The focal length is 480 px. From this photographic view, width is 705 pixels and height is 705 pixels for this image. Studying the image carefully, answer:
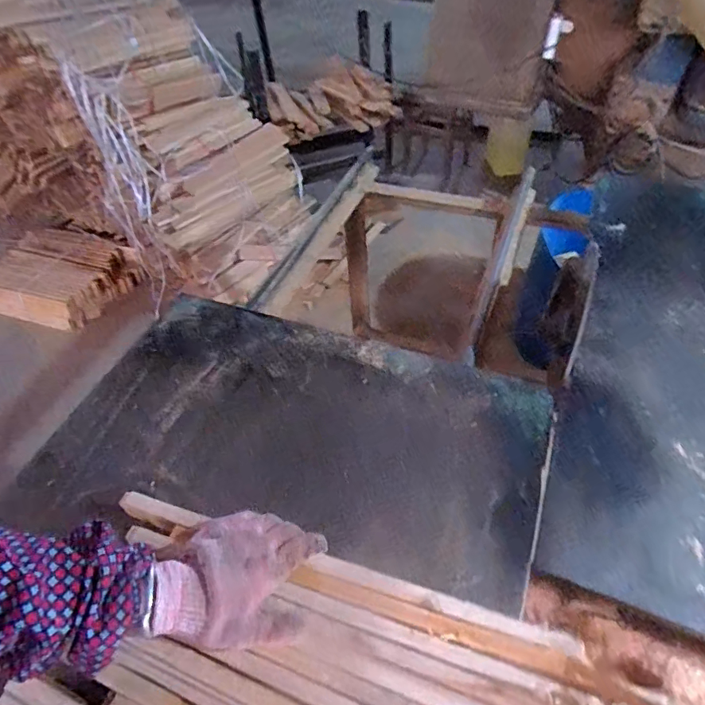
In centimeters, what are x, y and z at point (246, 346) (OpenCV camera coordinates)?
(-16.1, -0.9, 72.5)

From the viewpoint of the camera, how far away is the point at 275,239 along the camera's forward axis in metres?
1.750

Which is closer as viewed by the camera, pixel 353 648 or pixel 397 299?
pixel 353 648

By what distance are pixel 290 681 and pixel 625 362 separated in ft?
1.831

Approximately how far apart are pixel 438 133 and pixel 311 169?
59.4 cm

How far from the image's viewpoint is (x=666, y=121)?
5.463 ft

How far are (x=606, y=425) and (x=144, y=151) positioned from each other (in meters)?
1.389

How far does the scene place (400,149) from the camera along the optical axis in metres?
2.165

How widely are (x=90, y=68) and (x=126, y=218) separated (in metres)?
0.477

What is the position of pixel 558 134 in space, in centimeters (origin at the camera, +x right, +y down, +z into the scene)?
(87.1, -91.8, 201.6)

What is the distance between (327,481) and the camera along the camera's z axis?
591 millimetres

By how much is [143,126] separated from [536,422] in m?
1.420

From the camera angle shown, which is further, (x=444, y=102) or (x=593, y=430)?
(x=444, y=102)

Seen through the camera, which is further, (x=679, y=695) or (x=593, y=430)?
(x=593, y=430)

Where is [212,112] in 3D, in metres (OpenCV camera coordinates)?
(-0.466, -0.796, 1.585)

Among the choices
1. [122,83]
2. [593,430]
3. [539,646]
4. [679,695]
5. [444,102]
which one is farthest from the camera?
[444,102]

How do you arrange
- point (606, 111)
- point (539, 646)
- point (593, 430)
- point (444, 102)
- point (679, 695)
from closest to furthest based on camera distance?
point (539, 646) → point (679, 695) → point (593, 430) → point (606, 111) → point (444, 102)

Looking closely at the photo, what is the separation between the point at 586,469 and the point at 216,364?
1.695 ft

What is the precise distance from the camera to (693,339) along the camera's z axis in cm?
67.6

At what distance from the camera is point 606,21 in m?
1.519

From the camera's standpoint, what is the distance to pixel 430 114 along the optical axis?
2067 mm

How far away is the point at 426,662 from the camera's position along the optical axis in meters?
0.418

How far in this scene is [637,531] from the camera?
526 millimetres
